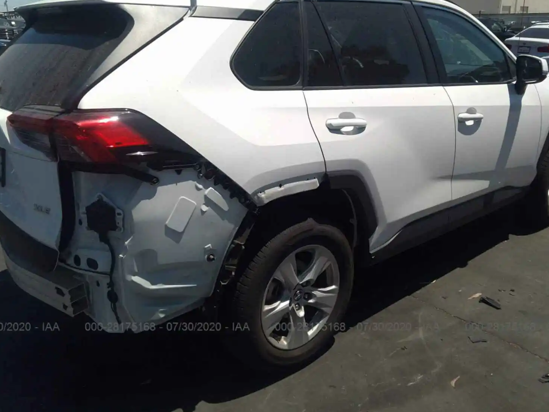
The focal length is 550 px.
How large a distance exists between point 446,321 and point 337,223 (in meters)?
1.09

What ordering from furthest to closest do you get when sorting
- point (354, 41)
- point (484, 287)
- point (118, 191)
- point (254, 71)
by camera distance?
1. point (484, 287)
2. point (354, 41)
3. point (254, 71)
4. point (118, 191)

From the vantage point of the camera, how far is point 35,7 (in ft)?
9.62

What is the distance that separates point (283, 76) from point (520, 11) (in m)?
71.3

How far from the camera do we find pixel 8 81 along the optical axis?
2.79m

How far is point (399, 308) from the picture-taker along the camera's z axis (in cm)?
369

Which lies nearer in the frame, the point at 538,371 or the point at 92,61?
the point at 92,61

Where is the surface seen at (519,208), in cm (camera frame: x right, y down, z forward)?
(220, 2, 494)

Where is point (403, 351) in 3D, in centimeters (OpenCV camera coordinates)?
(75, 85, 322)

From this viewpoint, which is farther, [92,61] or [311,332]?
[311,332]

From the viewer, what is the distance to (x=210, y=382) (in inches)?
117

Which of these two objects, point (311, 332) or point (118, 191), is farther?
point (311, 332)

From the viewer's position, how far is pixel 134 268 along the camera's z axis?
227cm

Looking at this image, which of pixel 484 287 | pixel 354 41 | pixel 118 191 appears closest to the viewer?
pixel 118 191

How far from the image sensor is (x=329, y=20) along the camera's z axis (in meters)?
2.99

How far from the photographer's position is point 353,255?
3190 mm

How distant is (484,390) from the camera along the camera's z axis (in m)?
2.89

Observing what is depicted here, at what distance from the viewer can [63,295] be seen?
242 cm

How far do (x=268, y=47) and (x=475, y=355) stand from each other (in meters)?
2.09

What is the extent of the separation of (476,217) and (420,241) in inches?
29.1

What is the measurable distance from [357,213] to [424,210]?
62 centimetres

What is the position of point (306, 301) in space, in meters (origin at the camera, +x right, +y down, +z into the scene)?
(0.17, 0.52, 2.98)

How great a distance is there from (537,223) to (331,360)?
279 centimetres
